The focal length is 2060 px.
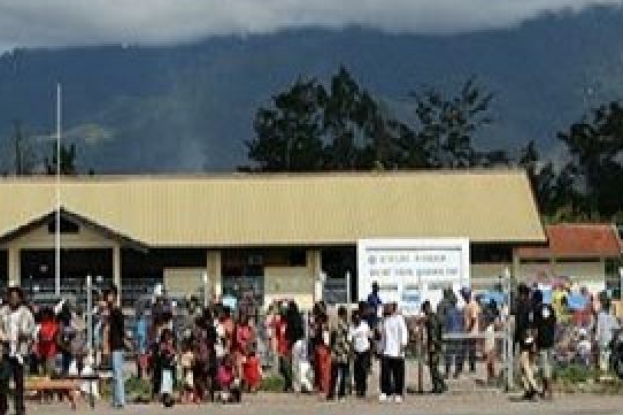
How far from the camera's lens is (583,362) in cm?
3556

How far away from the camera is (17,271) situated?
201 feet

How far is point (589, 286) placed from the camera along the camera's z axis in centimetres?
5078

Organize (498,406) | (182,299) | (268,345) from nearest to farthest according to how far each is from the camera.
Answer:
1. (498,406)
2. (268,345)
3. (182,299)

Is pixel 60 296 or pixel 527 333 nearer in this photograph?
pixel 527 333

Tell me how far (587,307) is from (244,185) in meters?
29.5

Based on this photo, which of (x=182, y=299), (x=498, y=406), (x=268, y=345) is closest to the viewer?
(x=498, y=406)

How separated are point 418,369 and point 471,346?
1.94 metres

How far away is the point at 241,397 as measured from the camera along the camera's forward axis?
32788mm

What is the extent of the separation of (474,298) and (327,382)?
4.77 metres

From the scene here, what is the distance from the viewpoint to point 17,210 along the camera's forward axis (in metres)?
64.1

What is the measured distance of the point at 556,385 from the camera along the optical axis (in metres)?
33.5

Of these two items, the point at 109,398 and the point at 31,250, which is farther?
the point at 31,250

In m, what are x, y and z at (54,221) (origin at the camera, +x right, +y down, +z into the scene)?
(-7.45, 0.40, 59.75)

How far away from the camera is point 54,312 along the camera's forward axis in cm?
3540

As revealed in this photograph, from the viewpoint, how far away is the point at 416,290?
35686mm

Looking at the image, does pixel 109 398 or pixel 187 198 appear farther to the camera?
pixel 187 198

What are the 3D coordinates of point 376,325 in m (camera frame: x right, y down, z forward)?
(1.02, 1.86, 32.40)

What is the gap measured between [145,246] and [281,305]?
2534cm

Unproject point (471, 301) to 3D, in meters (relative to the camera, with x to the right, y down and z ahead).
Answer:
(2.76, 1.62, 35.61)

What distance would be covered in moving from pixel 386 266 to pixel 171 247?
2662 cm

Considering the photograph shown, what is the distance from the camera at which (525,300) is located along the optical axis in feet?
105

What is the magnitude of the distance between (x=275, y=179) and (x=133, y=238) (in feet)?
22.0
